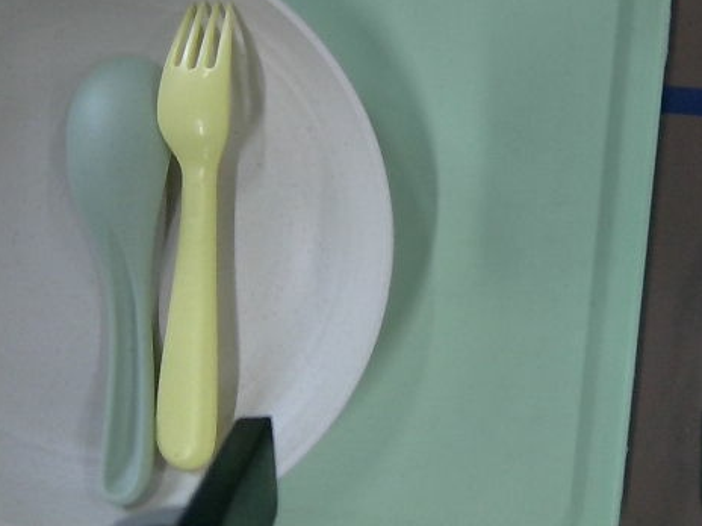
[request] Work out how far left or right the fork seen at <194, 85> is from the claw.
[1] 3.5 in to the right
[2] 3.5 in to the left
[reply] 2
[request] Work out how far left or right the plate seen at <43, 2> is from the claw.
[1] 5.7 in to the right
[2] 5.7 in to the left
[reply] 2
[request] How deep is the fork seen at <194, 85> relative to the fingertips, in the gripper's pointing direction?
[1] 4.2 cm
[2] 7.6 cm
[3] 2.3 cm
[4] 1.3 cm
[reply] 2
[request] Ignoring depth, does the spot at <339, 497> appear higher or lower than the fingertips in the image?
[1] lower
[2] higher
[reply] 1
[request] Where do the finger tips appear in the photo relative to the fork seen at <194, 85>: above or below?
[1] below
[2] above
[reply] 1
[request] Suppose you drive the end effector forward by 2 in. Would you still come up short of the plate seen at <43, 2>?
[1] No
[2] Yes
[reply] 2
